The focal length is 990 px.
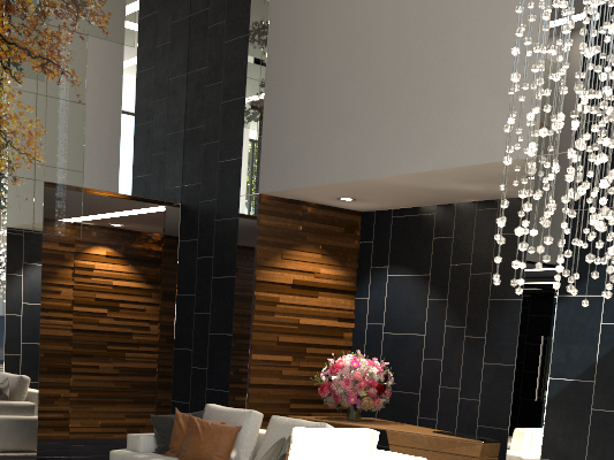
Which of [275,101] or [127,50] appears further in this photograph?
[127,50]

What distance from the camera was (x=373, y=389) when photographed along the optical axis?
9133 mm

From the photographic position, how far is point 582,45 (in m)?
5.57

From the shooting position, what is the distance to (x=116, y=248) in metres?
13.6

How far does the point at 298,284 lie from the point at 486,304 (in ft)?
6.26

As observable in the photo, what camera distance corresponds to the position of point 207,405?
27.8ft

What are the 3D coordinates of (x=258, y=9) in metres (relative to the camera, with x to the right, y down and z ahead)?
(-0.45, -1.96, 10.05)

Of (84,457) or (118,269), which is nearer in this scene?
(84,457)

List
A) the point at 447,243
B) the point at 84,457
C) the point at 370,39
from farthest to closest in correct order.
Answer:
the point at 84,457, the point at 447,243, the point at 370,39

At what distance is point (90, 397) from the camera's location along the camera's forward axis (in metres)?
13.1

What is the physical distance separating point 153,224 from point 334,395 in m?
4.52

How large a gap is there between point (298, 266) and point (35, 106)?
282cm

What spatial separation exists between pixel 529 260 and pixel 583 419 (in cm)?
120

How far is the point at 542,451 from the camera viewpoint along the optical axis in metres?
6.79

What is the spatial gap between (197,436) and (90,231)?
595 cm

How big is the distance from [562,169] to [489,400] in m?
2.60

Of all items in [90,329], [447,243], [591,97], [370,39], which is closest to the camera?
[591,97]

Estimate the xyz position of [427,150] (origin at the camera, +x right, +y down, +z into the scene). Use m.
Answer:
(0.92, -0.58, 8.07)

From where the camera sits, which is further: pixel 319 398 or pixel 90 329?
pixel 90 329

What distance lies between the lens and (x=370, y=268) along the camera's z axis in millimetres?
10309

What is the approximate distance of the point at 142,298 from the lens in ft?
45.0

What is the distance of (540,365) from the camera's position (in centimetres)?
692

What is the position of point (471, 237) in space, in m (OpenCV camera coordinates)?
(1.49, 0.08, 9.32)
